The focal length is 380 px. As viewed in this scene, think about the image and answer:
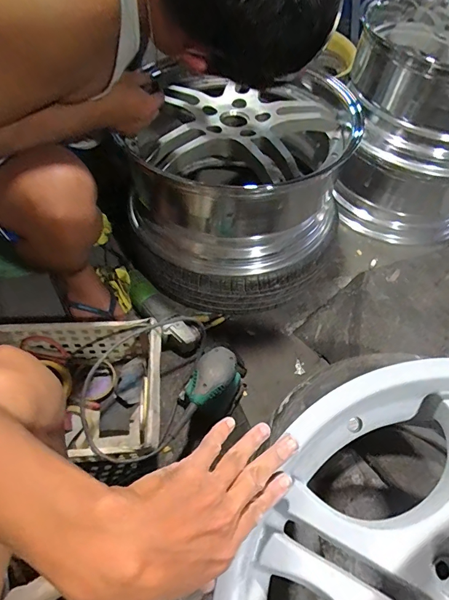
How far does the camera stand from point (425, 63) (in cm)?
84.8

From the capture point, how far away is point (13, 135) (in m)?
0.496

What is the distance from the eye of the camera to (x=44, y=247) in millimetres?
608

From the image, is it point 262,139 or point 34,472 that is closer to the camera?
point 34,472

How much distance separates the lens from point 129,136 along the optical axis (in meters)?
0.751

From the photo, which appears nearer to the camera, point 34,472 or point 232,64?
point 34,472

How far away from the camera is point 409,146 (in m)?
0.983

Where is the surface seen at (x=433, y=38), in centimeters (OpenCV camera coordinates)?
(48.0, -60.0, 86.7)

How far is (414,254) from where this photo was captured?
1054 mm

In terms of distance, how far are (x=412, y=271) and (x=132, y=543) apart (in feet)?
3.285

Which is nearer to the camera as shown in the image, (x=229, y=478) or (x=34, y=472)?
(x=34, y=472)

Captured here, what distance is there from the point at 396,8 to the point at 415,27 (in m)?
0.193

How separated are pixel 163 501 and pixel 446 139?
105.9 centimetres

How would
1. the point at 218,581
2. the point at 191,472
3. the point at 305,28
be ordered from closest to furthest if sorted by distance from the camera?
the point at 191,472 → the point at 218,581 → the point at 305,28

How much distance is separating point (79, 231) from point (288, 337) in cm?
51.4

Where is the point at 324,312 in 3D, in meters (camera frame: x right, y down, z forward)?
(0.246, 0.031, 0.928)

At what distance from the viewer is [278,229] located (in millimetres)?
762

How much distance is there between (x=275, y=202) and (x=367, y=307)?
0.432 metres

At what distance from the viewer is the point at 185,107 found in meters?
0.816

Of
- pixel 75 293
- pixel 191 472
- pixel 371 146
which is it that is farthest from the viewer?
pixel 371 146

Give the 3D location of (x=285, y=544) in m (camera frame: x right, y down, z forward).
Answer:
(0.053, 0.215, 0.332)

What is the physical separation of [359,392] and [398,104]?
0.837m

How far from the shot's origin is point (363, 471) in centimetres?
71.7
